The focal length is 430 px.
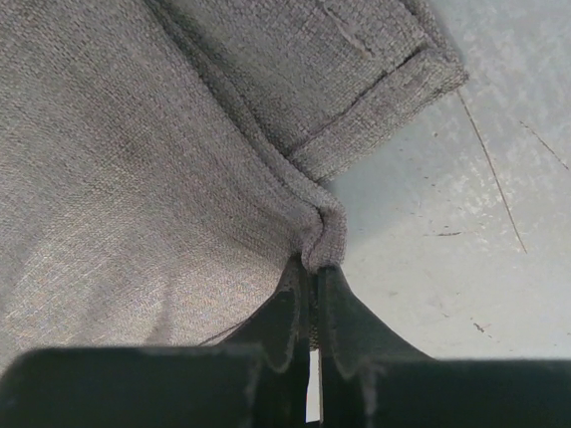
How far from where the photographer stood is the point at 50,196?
0.136m

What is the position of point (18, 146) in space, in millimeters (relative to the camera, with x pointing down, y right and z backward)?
(-19, -74, -125)

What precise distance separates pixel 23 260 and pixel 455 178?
0.489ft

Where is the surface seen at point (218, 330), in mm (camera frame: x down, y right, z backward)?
(49, -27, -181)

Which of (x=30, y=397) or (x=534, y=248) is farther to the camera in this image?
(x=534, y=248)

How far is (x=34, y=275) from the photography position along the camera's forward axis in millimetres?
164

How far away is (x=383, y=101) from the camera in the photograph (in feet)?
0.326

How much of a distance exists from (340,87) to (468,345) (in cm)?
13.2

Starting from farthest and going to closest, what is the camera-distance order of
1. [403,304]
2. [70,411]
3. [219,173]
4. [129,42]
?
[403,304] → [219,173] → [129,42] → [70,411]

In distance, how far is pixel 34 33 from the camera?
101mm

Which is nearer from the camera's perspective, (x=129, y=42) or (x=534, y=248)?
(x=129, y=42)

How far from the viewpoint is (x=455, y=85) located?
0.095 m

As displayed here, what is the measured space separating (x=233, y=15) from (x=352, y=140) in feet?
0.131

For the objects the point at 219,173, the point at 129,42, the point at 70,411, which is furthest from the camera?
the point at 219,173

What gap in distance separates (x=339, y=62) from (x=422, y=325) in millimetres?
117

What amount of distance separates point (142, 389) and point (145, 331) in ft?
0.543

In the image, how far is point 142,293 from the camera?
166mm

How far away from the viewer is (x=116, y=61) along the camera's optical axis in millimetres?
103

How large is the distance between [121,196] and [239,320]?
70 mm

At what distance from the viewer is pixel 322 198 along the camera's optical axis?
0.121 metres

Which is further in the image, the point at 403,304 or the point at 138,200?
the point at 403,304

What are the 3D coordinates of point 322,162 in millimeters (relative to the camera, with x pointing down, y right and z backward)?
(-14, 10, -115)

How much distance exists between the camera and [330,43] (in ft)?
0.304
